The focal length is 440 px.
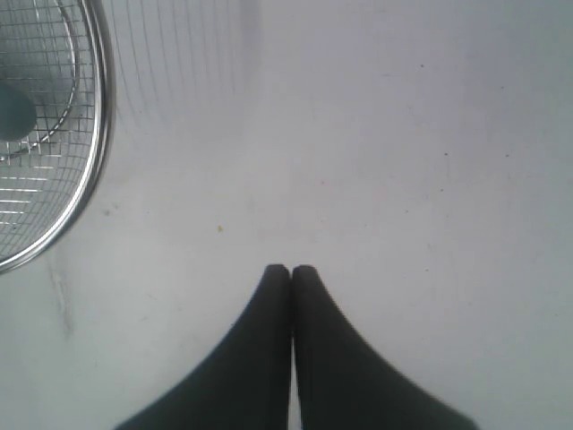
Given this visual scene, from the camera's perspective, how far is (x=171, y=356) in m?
0.275

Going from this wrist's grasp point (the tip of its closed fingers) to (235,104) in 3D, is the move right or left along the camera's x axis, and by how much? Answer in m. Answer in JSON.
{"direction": "left", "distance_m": 0.026}

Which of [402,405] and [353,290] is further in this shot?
[353,290]

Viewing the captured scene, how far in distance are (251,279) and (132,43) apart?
0.445 feet

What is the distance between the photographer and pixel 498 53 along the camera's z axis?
19.0 centimetres

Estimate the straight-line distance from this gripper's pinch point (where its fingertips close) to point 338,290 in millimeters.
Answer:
126

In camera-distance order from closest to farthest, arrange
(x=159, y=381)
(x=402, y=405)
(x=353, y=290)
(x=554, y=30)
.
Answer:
(x=402, y=405) → (x=554, y=30) → (x=353, y=290) → (x=159, y=381)

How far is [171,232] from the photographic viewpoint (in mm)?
246

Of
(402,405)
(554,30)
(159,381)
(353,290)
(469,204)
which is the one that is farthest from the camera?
(159,381)

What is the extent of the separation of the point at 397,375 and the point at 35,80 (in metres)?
0.223

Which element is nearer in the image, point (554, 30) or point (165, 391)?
point (554, 30)

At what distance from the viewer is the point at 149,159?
0.232 meters

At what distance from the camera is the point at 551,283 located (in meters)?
0.221

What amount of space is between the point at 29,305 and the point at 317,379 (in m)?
0.271

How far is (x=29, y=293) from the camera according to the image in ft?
0.905

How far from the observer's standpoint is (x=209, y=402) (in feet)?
0.205

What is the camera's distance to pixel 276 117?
8.45 inches

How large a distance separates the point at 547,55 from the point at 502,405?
0.615 feet

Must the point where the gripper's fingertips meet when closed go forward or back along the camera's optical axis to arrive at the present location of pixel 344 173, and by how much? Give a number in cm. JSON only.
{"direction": "forward", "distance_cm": 9.9}

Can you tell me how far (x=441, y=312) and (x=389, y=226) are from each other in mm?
56

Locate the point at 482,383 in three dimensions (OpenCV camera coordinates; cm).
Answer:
(10.9, 10.4, 24.7)

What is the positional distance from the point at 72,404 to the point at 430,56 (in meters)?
0.310

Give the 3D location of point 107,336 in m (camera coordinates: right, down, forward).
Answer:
(-0.111, 0.088, 0.278)

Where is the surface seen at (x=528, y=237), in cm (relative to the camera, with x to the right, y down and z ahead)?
(11.7, 2.0, 21.5)

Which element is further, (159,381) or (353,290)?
(159,381)

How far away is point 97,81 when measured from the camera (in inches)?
6.05

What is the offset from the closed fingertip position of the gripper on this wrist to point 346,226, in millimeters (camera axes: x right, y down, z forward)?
(30, -18, 108)
